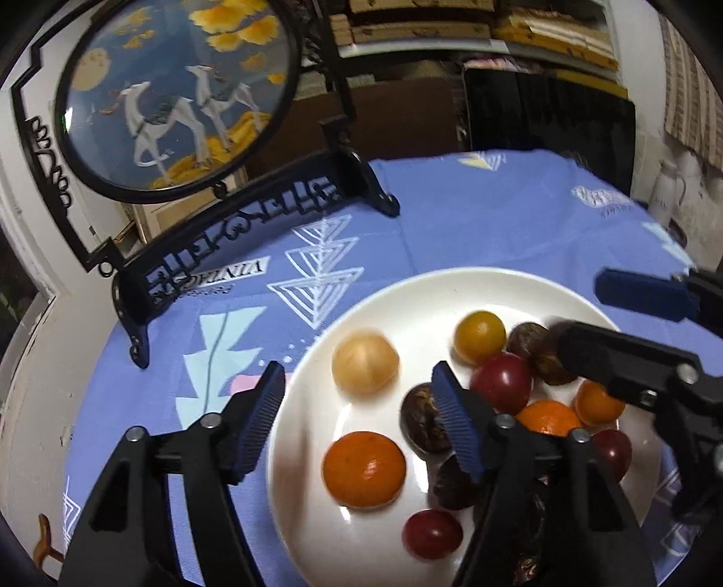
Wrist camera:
[INFO] point (358, 227) camera distance: 13.8 inches
[INFO] point (480, 438) camera distance: 2.7 inches
[INFO] point (284, 247) camera distance: 13.8 inches
[INFO] point (392, 133) camera distance: 35.6 inches
[INFO] point (467, 492) camera distance: 3.9 inches
[INFO] point (530, 242) camera distance: 10.4 inches
[INFO] distance from point (514, 263) to point (284, 247): 10.9 inches
[INFO] point (514, 263) camera range: 9.8 inches
